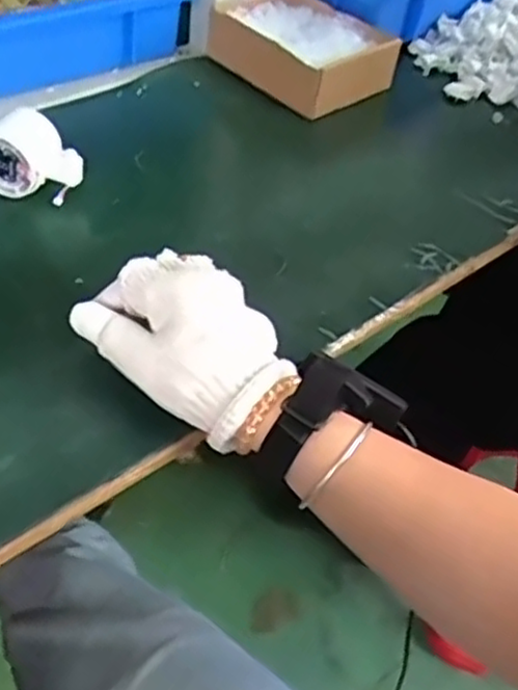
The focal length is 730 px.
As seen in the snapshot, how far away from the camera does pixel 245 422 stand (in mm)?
414

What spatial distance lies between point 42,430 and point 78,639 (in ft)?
0.665

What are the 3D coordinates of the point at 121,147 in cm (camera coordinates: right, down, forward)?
(-12.9, -18.6, 69.3)

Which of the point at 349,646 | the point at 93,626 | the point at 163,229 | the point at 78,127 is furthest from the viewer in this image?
the point at 349,646

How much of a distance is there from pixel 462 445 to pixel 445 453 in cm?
3.2

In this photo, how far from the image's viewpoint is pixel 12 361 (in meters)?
0.472

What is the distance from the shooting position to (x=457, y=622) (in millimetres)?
393

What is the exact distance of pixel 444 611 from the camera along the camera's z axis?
0.396m

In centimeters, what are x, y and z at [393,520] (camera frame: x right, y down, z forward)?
(7.4, 9.6, 40.2)

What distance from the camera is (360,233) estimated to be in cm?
64.2

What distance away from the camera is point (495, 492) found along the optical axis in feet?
1.313

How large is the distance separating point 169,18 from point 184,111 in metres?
0.126

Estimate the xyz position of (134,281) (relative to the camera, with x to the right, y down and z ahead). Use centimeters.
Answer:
(-7.5, -3.9, 44.2)

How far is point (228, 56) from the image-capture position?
2.587 ft

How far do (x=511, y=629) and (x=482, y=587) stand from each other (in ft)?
0.081

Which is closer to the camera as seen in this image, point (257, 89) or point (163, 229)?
point (163, 229)

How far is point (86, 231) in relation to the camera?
0.618m

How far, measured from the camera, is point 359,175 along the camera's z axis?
73.4 cm

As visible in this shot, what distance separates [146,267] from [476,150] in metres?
0.468

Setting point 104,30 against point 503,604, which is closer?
point 503,604

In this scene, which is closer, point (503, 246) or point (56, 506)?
point (56, 506)

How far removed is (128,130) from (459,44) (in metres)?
0.446

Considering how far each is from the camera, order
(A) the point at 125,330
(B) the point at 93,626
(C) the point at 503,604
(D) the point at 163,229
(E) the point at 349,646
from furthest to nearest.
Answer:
1. (E) the point at 349,646
2. (D) the point at 163,229
3. (B) the point at 93,626
4. (A) the point at 125,330
5. (C) the point at 503,604
